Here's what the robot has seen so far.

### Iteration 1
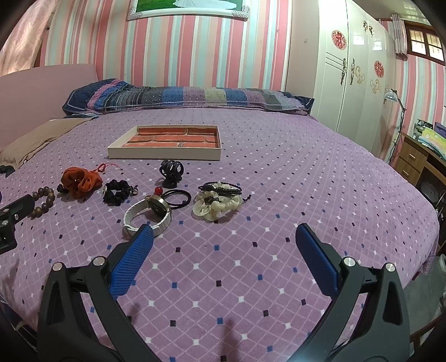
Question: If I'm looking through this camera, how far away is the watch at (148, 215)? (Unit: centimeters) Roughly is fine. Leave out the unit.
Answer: 27

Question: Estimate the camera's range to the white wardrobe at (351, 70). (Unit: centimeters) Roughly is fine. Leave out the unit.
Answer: 115

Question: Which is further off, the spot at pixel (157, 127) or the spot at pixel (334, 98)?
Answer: spot at pixel (334, 98)

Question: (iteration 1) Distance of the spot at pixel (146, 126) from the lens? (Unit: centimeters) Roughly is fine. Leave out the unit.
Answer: 63


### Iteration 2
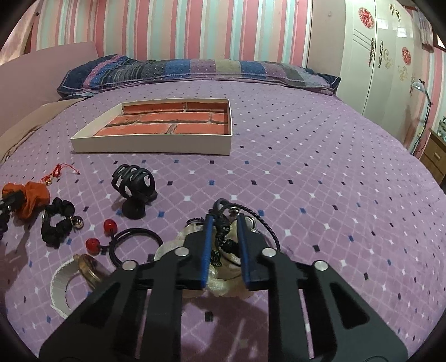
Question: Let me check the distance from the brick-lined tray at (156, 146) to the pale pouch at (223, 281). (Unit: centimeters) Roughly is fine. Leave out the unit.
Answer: 23

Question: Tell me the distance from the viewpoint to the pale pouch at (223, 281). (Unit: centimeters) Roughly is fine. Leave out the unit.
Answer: 10

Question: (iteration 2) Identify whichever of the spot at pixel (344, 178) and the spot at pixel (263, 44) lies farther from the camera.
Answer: spot at pixel (263, 44)


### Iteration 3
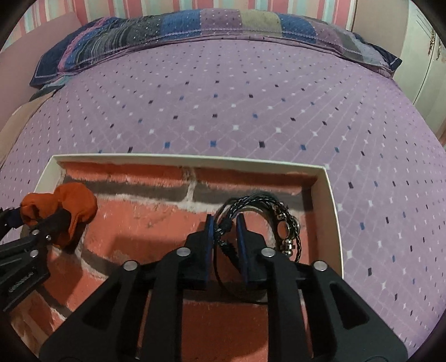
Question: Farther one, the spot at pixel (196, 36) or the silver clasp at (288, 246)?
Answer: spot at pixel (196, 36)

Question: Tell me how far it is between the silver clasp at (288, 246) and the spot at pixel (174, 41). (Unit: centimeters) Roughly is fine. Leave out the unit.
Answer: 75

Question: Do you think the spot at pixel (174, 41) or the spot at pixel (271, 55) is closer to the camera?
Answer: spot at pixel (271, 55)

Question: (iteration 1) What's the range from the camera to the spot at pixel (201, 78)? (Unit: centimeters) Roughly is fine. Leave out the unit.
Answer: 168

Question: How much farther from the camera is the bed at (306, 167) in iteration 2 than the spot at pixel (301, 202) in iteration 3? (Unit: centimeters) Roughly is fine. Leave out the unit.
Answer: 11

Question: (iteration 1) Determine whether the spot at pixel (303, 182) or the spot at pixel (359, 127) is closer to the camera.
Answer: spot at pixel (303, 182)

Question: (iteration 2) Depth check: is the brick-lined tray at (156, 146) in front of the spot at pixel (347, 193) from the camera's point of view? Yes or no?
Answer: No.

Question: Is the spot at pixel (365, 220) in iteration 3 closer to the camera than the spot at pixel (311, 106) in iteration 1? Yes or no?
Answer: Yes.

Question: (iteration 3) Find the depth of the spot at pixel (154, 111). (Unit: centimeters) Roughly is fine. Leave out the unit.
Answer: 23

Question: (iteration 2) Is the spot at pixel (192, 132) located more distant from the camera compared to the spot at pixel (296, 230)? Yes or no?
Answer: Yes.

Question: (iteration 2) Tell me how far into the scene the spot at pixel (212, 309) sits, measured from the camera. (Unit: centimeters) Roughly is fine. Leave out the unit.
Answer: 10

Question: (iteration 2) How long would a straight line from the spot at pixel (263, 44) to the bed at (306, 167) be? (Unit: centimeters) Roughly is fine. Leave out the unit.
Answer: 170

